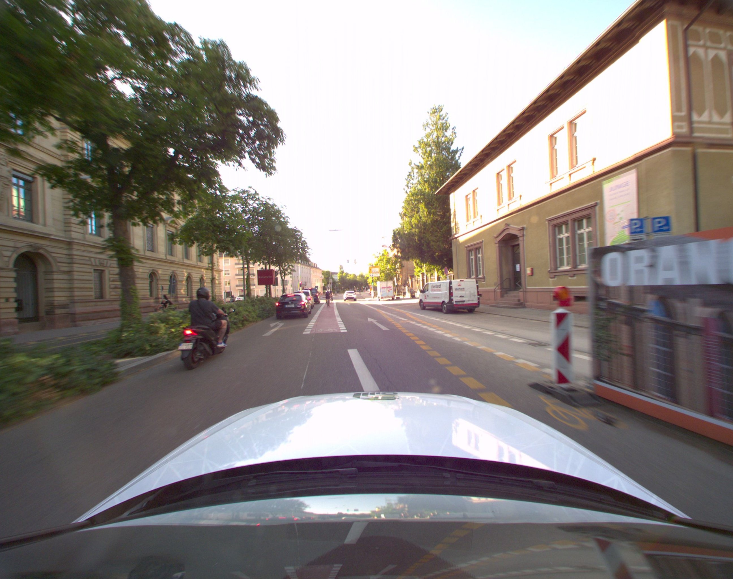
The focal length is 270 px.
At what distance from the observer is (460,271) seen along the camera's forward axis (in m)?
23.8

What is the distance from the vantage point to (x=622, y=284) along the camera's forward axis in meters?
3.35

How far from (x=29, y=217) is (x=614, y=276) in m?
27.4

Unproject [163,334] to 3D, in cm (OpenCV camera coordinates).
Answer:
(-593, 130, 782)

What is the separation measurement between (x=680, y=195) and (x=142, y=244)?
36473 millimetres

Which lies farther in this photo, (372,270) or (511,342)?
(372,270)

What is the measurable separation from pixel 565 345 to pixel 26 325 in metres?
25.6

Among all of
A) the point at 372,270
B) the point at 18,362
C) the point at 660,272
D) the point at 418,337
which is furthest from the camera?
the point at 372,270

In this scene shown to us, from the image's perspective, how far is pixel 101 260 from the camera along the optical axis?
66.0 feet

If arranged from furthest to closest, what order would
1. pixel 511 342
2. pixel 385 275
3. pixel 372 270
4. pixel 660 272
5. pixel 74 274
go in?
1. pixel 385 275
2. pixel 372 270
3. pixel 74 274
4. pixel 511 342
5. pixel 660 272

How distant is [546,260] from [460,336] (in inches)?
350

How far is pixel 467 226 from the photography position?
22343 millimetres

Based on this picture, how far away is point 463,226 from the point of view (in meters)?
23.0

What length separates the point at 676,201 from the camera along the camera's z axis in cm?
889

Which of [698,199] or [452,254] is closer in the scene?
[698,199]

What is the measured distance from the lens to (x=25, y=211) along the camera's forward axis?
1638 centimetres

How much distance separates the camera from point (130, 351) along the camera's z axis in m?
6.73

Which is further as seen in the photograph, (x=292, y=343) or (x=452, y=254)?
(x=452, y=254)

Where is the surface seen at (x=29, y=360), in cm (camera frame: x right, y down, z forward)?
(-499, 105, 400)

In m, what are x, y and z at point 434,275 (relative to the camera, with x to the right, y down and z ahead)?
(7.29, -1.39, 31.89)

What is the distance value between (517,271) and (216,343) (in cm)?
1753

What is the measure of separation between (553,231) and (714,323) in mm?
13044

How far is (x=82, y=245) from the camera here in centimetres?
1866
